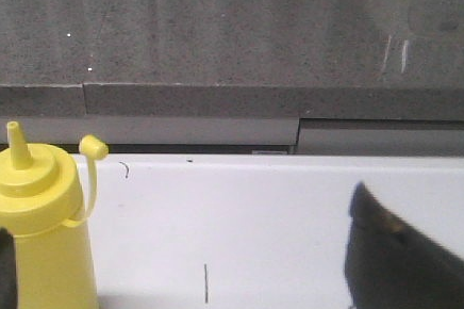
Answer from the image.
<question>Quick sanity check: is the yellow bottle closer than 0.1 m to the end effector tips? Write 1 for yes and 0 for no.</question>
<answer>0</answer>
